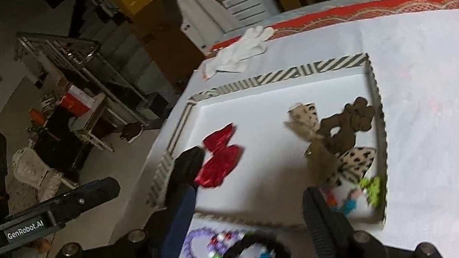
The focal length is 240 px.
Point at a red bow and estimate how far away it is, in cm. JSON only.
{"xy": [218, 161], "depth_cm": 33.0}
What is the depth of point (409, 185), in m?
0.198
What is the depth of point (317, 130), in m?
0.272
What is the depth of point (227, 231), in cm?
27.6
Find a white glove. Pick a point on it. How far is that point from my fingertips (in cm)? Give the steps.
Where the fingertips would meet: at (248, 194), depth ≈ 12.9 cm
White glove: at (238, 51), depth ≈ 52.7 cm
Forward = object depth − fingertip depth = 52.7 − 12.9 = 39.8 cm
Right of the fingertips ≈ -2.0 cm
Down from the fingertips ≈ -21.7 cm
Total distance = √(forward² + right² + down²) = √(39.8² + (-2.0)² + (-21.7)²) = 45.4 cm
